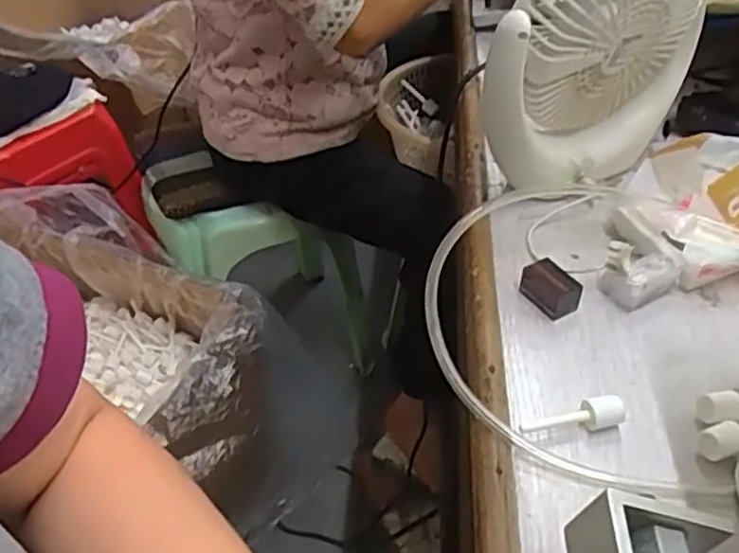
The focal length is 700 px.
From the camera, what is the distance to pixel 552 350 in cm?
48.2

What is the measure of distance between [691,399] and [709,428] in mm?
32

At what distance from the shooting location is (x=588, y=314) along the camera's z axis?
0.508m

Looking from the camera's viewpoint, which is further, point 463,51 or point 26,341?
point 463,51

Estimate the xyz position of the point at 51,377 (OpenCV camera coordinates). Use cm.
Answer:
(-12.2, 3.9, 27.0)

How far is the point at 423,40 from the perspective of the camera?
1.225 m

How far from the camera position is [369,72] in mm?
979

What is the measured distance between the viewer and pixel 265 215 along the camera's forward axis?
3.512 feet

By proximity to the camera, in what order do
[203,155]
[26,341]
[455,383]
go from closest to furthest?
[26,341] < [455,383] < [203,155]

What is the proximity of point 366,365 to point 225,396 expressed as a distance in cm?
62.2

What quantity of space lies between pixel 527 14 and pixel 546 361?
9.73 inches

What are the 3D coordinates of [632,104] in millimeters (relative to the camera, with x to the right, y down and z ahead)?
(227, -149, 608)

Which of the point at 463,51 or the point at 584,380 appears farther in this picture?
the point at 463,51

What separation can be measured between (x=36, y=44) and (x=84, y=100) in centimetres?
36.4

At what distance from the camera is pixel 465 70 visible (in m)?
0.788

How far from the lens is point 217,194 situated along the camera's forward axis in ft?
3.554

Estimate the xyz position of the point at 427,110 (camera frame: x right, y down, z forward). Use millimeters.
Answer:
(96, -273, 1157)

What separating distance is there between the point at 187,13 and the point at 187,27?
0.032 m

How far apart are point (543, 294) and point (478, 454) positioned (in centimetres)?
14.2

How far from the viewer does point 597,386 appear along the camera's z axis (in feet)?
1.499

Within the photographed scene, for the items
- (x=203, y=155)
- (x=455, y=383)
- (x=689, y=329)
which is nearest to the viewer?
(x=455, y=383)

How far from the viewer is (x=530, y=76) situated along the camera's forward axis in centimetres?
52.9

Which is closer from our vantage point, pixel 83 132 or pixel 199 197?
pixel 199 197
